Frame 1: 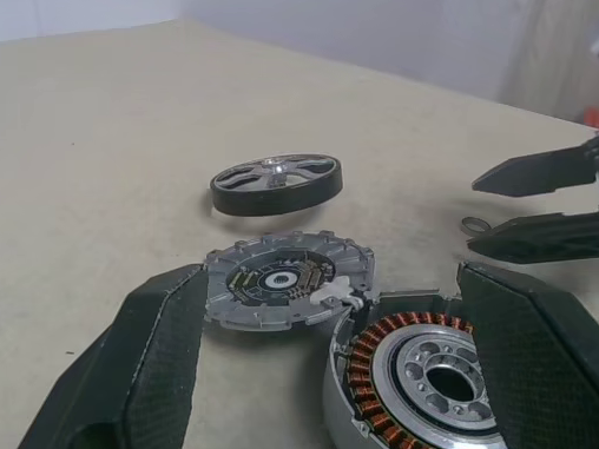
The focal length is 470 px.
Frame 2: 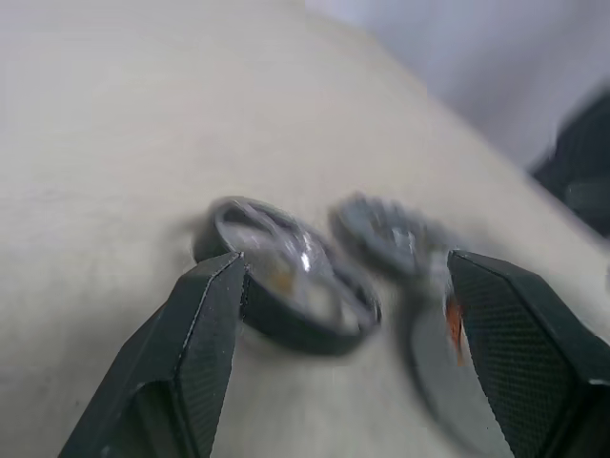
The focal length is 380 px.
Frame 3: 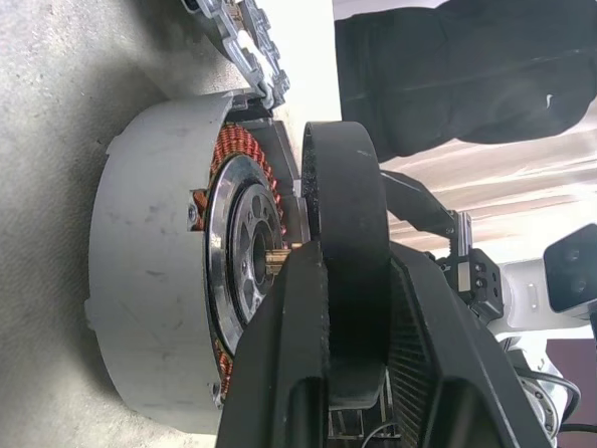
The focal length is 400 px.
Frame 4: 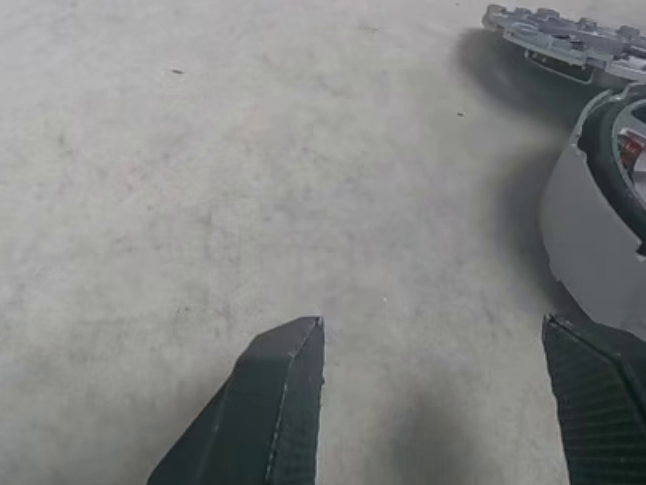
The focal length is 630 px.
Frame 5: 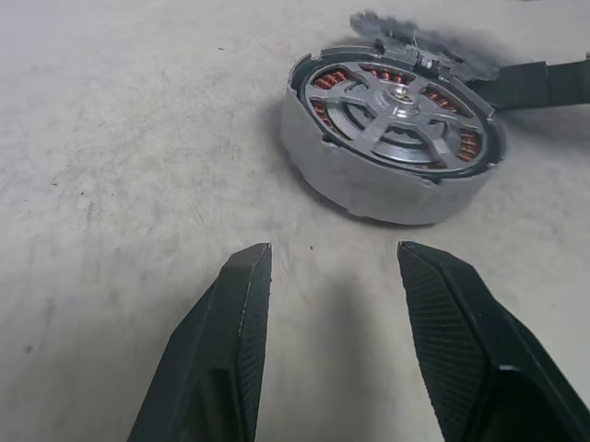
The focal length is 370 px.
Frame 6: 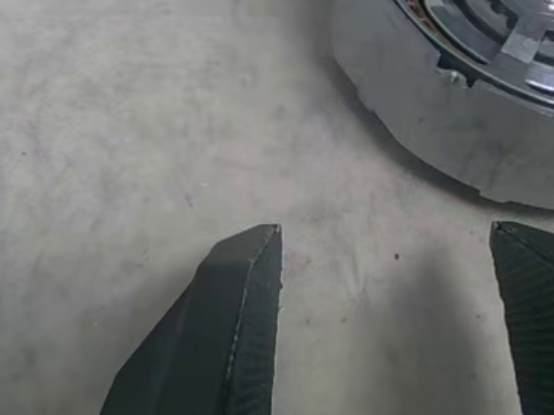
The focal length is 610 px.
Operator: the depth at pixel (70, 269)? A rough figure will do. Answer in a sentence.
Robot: From the viewpoint of this photo, pixel (70, 269) is 11cm away.
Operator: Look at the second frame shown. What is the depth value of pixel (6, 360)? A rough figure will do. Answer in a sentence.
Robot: As far as I can tell, pixel (6, 360) is 10cm from the camera.
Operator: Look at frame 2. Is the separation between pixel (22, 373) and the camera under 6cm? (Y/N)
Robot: N.
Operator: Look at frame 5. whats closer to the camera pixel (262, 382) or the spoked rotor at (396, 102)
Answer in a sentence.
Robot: Pixel (262, 382) and the spoked rotor at (396, 102) differ in depth, and the closer of them is pixel (262, 382).
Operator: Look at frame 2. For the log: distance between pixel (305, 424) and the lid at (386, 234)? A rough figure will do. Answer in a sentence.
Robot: The 3D distance between pixel (305, 424) and the lid at (386, 234) comes to 12cm.
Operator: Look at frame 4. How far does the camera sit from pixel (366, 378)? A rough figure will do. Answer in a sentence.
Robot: Pixel (366, 378) lies at roughly 12cm from the camera.
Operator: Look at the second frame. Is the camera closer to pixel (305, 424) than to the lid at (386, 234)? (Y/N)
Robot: Y.
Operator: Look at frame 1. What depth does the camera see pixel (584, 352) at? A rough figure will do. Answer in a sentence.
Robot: The camera is separated from pixel (584, 352) by 6cm.
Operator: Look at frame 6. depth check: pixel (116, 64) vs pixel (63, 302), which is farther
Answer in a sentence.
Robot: Between pixel (116, 64) and pixel (63, 302), the greater distance from the camera belongs to pixel (116, 64).
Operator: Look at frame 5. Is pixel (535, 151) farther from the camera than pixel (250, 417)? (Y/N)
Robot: Y.
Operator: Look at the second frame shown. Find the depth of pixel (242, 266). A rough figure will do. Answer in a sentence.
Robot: As far as I can tell, pixel (242, 266) is 11cm from the camera.
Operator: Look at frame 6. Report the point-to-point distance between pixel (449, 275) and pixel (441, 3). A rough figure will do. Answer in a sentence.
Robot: Pixel (449, 275) and pixel (441, 3) sit about 5cm from each other.
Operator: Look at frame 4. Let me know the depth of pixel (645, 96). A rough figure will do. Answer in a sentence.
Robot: Seen from the camera, pixel (645, 96) lies at a depth of 16cm.
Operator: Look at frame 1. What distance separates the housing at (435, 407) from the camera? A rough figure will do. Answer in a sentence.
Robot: Seen from the camera, the housing at (435, 407) lies at a depth of 16cm.
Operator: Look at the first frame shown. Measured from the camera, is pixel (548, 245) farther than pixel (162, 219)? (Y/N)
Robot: N.
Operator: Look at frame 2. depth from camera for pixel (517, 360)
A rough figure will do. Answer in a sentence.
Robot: The camera sees pixel (517, 360) at a depth of 7cm.
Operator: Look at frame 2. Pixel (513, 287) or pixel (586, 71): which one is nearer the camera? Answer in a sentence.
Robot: Between pixel (513, 287) and pixel (586, 71), the one closer to the camera is pixel (513, 287).
